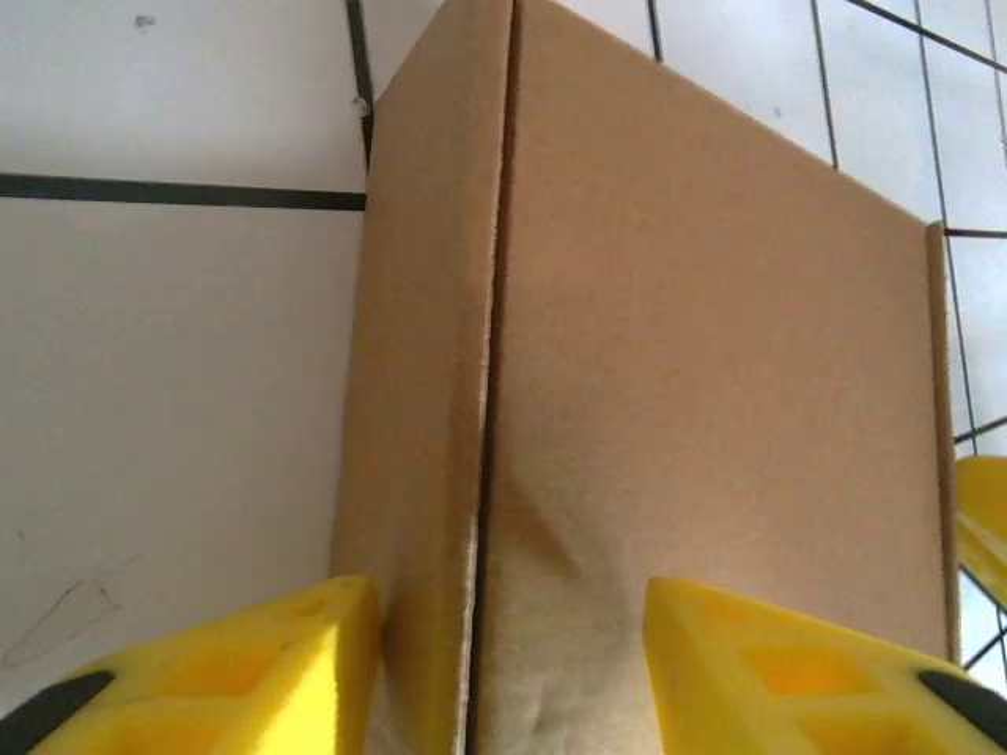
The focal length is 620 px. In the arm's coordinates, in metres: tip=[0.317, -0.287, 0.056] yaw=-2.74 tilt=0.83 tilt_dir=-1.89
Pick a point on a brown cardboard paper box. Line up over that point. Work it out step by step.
Brown cardboard paper box: at (649, 338)
Spot straight below the gripper: (509, 607)
Offset right in the picture ≈ 0.023 m
Offset up in the picture ≈ 0.042 m
Picture right, in the arm's axes = (cos(yaw), sin(yaw)) = (cos(-2.74), sin(-2.74)) = (-0.920, -0.391)
Picture up, in the arm's axes = (-sin(yaw), cos(yaw)) = (0.391, -0.920)
Move = offset right * picture right + offset up * picture up = 0.023 * (-0.920, -0.391) + 0.042 * (0.391, -0.920) = (-0.005, -0.048) m
Goal = tip + move = (0.317, -0.287) + (-0.005, -0.048) = (0.312, -0.335) m
Length of the move = sqrt((-0.005)^2 + (-0.048)^2) = 0.048 m
Already lined up (within 0.02 m)? 0.048 >= 0.02, so no
